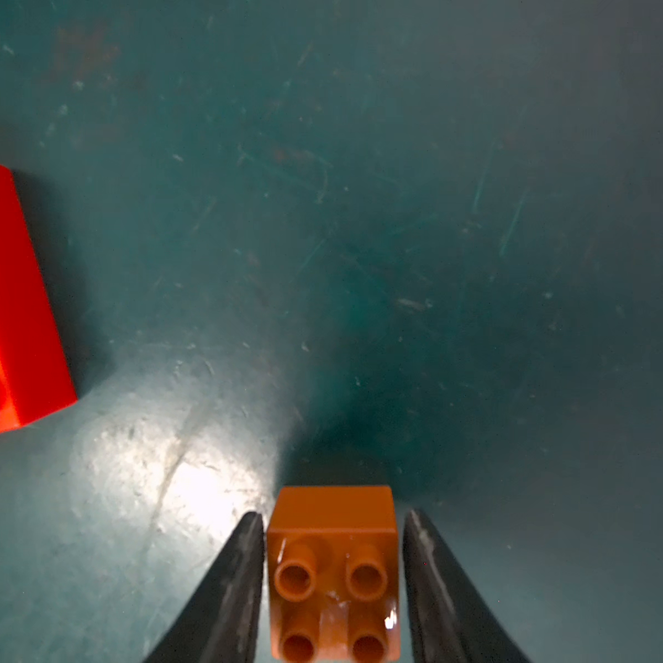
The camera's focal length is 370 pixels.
What translation, sideways and vertical only, points the jaws at the orange brick at (331,530)?
2 millimetres right, then 15 millimetres up
What's the distance to the orange brick at (331,530) from the camera position?
80 millimetres
